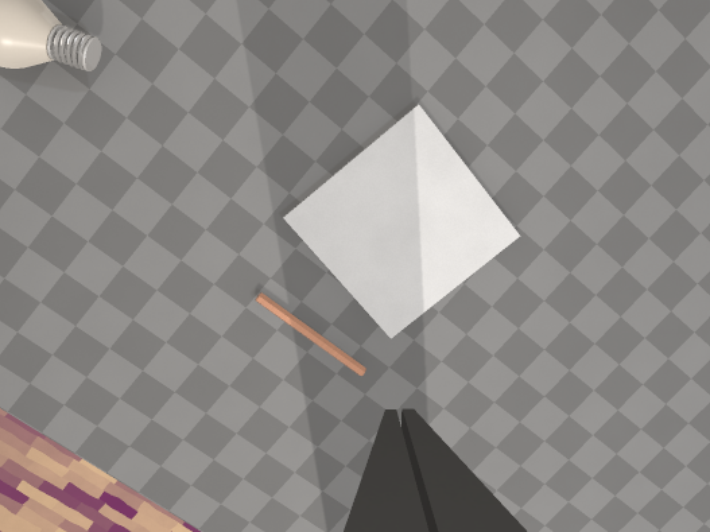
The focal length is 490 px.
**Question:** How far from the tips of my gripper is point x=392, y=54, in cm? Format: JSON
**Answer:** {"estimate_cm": 16.2}

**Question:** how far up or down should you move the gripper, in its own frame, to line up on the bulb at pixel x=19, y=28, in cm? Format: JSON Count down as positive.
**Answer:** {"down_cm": -8.1}

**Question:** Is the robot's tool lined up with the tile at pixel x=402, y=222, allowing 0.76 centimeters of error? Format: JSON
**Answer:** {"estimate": false}

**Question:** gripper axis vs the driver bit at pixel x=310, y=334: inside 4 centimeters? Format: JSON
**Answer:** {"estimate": false}

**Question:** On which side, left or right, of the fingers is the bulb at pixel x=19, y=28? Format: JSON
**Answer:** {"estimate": "left"}

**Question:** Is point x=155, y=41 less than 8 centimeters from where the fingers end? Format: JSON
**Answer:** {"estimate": false}

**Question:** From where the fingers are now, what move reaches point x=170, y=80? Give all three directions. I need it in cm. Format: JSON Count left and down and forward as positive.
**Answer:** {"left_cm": 8.2, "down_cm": -6.3, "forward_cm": 13.8}

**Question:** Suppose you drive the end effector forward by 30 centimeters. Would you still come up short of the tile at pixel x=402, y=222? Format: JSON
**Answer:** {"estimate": false}

